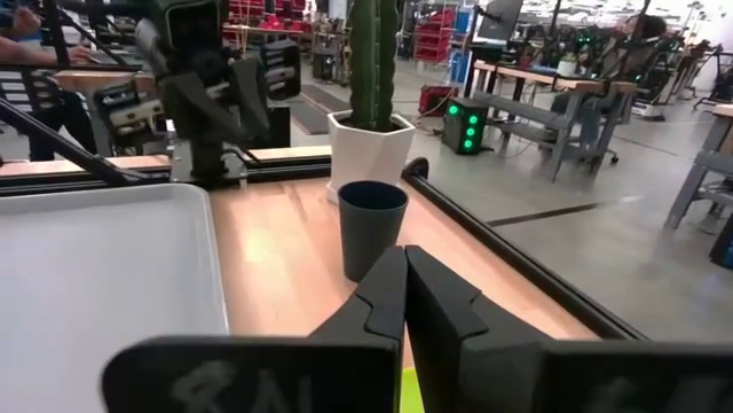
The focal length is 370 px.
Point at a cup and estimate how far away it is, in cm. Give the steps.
Location: (372, 225)
Edge pixels: (340, 232), (400, 228)
Size in pixels = √((400 - 340)² + (232 - 228)²) = 60 px
True size ≈ 6.9 cm
Depth = focal length × true size / size in pixels = 370 × 6.9 / 60 = 42.5 cm
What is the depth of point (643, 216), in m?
2.998
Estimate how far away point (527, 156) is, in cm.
426.7
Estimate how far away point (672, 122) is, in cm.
537.0
